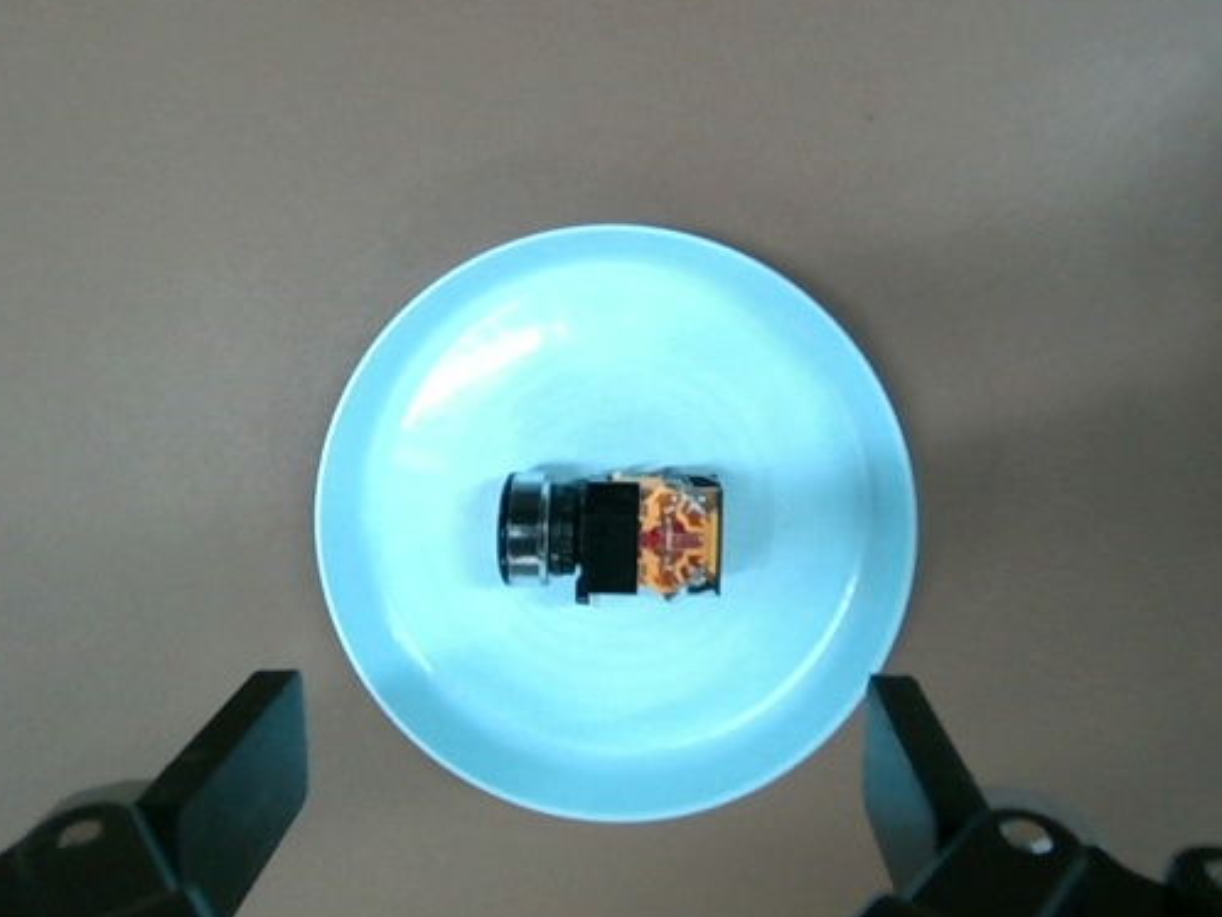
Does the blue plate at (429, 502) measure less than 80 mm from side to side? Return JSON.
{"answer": false}
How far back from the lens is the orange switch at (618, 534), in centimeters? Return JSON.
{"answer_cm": 27.9}
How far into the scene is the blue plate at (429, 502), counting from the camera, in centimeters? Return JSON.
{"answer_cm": 30.6}
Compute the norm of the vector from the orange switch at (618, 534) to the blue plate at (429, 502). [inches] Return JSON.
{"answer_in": 2.6}
